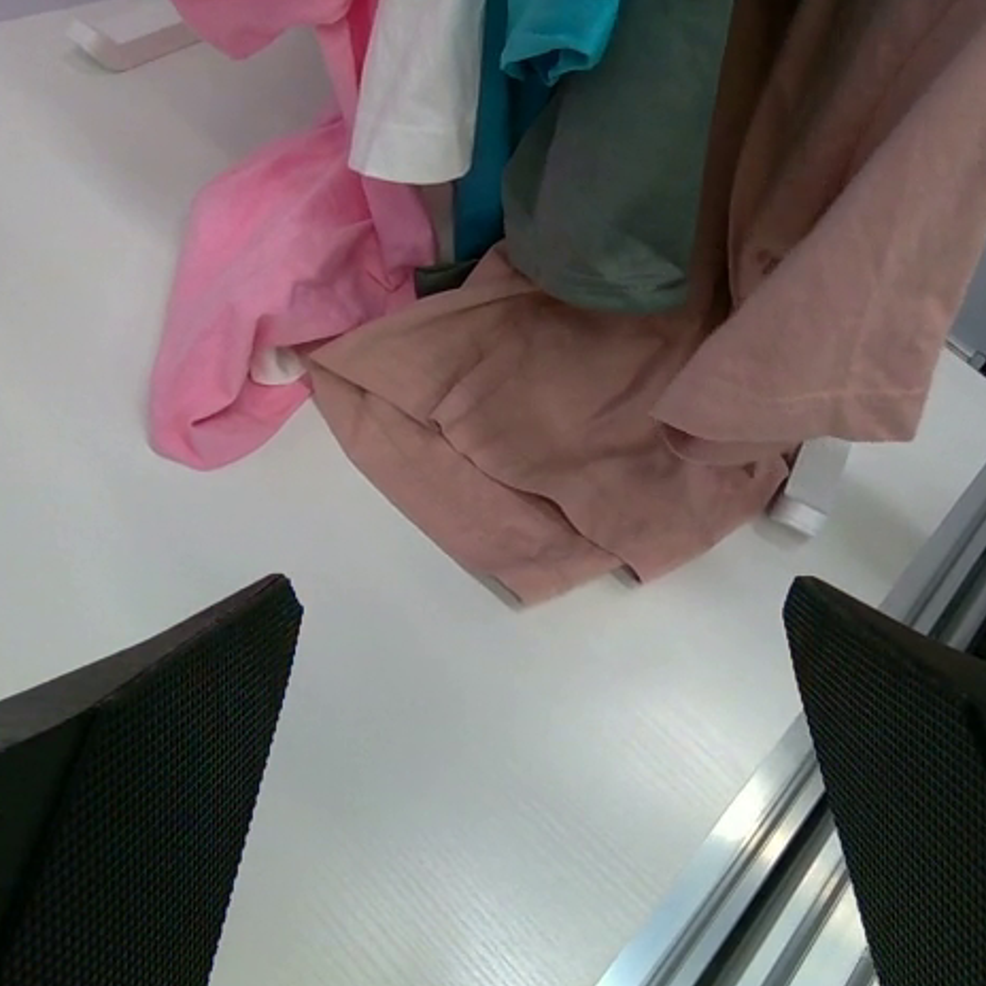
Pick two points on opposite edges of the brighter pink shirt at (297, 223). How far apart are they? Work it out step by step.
Physical size ≈ 14.1 cm
Edges: (191, 219), (431, 228)
Size in the image = √((431 - 191)² + (228 - 219)²) = 240 px
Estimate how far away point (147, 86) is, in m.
0.57
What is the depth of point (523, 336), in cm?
48.8
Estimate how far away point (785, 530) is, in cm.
49.8
